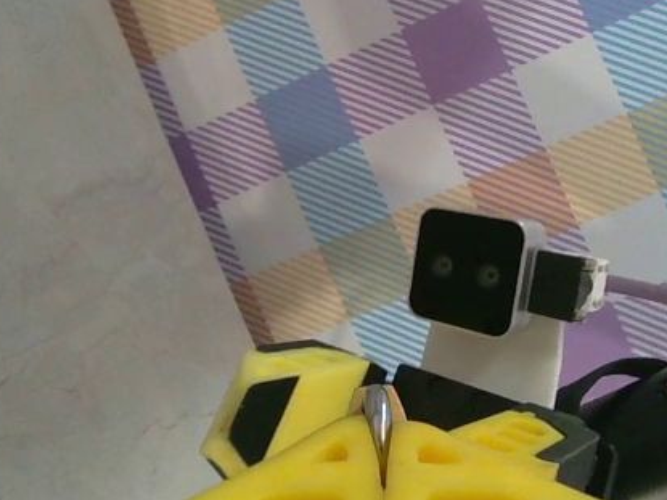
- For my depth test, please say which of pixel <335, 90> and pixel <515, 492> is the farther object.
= pixel <335, 90>
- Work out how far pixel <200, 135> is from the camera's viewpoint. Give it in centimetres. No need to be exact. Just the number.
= 71
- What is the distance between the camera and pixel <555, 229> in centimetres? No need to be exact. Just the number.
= 64
